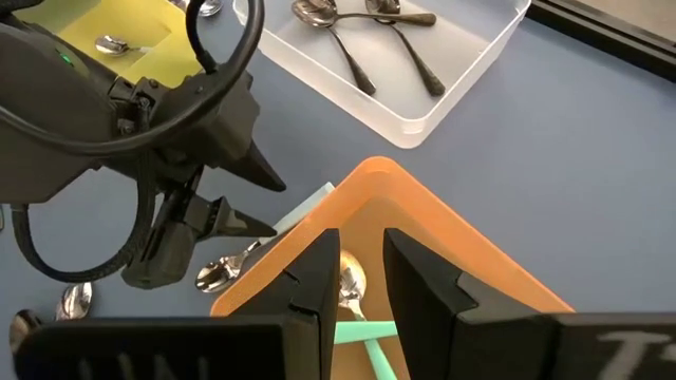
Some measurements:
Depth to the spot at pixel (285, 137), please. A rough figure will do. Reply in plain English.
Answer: From where the picture was taken, the spot at pixel (285, 137) is about 15 in away.
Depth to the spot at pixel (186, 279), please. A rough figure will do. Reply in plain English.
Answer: From where the picture was taken, the spot at pixel (186, 279) is about 13 in away.
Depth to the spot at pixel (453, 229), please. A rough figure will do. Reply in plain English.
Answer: From where the picture was taken, the spot at pixel (453, 229) is about 11 in away.
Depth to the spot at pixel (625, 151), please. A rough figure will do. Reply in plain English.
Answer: From where the picture was taken, the spot at pixel (625, 151) is about 13 in away.
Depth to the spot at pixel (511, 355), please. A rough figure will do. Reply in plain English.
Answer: From where the picture was taken, the spot at pixel (511, 355) is about 2 in away.
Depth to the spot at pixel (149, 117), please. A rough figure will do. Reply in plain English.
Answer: From where the picture was taken, the spot at pixel (149, 117) is about 8 in away.
